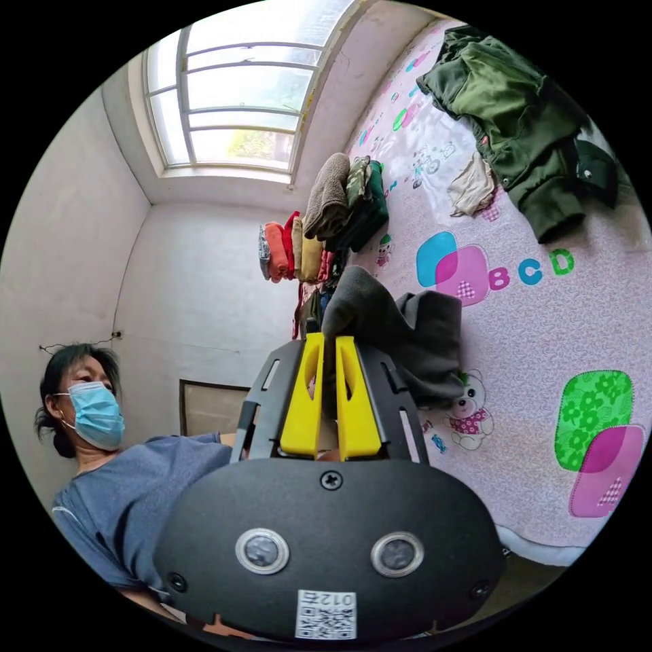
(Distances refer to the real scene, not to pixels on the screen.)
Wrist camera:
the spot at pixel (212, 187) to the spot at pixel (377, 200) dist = 276 cm
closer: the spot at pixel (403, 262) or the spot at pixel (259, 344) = The spot at pixel (403, 262)
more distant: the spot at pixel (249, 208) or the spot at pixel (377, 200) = The spot at pixel (249, 208)
